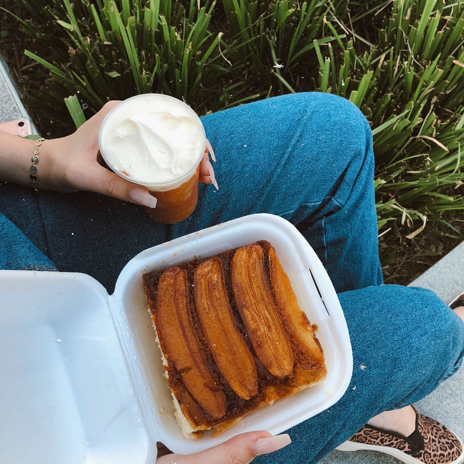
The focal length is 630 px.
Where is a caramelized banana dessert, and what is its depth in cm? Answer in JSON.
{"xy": [230, 336], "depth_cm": 51.0}
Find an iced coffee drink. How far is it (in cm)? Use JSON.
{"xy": [157, 150], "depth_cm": 47.6}
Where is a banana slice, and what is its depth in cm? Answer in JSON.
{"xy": [186, 343], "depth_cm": 50.9}
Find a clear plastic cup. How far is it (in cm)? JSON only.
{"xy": [172, 189], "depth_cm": 49.6}
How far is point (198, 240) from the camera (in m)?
0.546
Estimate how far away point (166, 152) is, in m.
0.478
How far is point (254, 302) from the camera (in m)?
0.515
